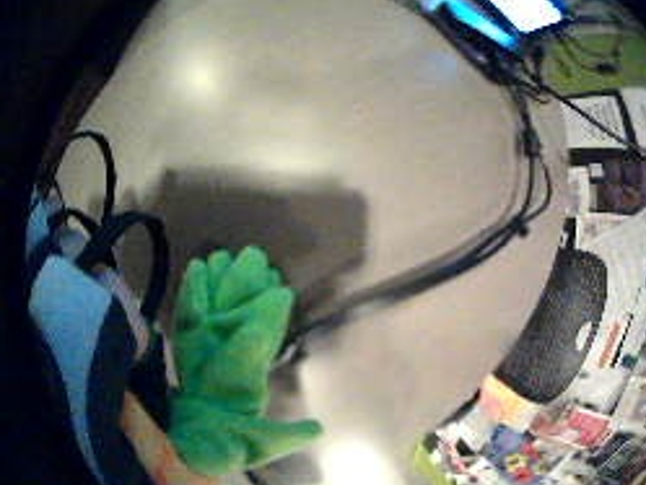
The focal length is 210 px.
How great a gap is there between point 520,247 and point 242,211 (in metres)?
0.204

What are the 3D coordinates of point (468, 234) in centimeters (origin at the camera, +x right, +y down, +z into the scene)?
(9.1, -0.6, 11.2)

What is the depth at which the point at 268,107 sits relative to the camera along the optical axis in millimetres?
92

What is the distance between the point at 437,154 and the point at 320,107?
0.072m

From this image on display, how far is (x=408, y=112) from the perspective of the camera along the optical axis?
0.335 feet

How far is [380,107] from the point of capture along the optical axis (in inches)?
3.92

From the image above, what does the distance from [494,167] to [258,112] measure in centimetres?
15.9

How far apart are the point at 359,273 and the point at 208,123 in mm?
108

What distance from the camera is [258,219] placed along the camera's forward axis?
9.6 centimetres

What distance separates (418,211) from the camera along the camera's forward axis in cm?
10.6

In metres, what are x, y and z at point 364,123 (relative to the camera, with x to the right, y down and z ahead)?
(0.019, -0.063, 0.099)

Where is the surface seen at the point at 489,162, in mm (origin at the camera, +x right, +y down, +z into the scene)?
(116, -60, 113)

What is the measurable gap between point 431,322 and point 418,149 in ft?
0.350

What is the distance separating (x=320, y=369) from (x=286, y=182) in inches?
3.98

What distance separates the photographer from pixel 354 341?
109 millimetres

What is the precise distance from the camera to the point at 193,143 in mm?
86

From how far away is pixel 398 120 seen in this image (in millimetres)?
101

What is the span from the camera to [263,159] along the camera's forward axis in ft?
0.309
